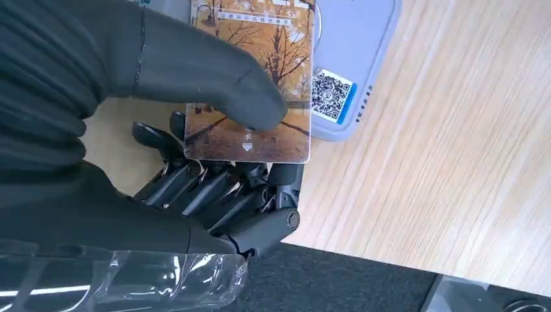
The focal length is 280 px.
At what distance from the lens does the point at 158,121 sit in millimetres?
154

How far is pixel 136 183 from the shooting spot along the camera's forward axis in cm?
16.2

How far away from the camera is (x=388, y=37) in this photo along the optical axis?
0.450 ft

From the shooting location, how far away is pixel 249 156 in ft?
0.393

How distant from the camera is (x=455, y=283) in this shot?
1303 mm

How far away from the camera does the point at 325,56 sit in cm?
13.4

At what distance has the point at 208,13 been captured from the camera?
111mm

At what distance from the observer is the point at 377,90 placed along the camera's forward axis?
0.531ft
